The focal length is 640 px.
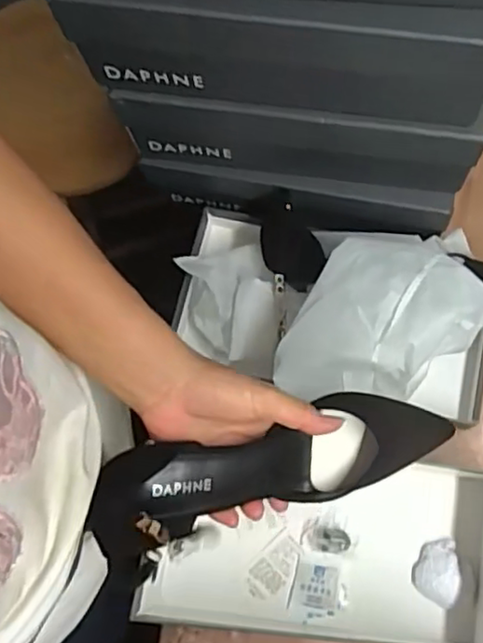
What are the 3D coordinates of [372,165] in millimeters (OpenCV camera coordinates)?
(117, -134, 550)

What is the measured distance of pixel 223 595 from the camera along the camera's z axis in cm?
58.3

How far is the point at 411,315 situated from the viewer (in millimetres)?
503

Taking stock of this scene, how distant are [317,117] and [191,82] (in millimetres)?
99

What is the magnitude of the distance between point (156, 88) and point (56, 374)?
25.6 cm

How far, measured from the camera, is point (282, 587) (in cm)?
57.7

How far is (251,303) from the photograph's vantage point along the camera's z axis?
62.1 cm

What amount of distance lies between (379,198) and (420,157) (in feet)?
0.24

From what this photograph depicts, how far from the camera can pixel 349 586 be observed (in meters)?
0.57

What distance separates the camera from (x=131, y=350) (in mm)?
409

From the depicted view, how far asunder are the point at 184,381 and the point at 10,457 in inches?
4.72

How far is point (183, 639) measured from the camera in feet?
1.88

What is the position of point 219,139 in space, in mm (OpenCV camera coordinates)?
(-13, -152, 560)

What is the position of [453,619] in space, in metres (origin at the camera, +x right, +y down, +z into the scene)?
(0.196, 0.274, 0.549)

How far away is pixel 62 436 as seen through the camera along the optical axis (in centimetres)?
38.7

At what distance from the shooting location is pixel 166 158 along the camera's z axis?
0.61 m

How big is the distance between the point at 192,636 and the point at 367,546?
17.7 centimetres

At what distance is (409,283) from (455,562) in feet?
0.86
